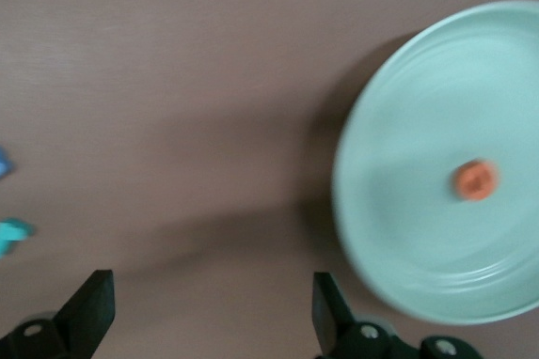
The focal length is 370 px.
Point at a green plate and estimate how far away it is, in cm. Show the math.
Position in the image: (408, 111)
Opposite edges: (435, 23), (435, 320)
Span in pixels = 320 - 23 = 297 px
Actual span ≈ 18.5 cm
Depth = focal length · actual span / span in pixels = 370 · 18.5 / 297 = 23.0 cm
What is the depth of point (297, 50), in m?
0.220
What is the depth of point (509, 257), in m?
0.251
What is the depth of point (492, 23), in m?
0.211
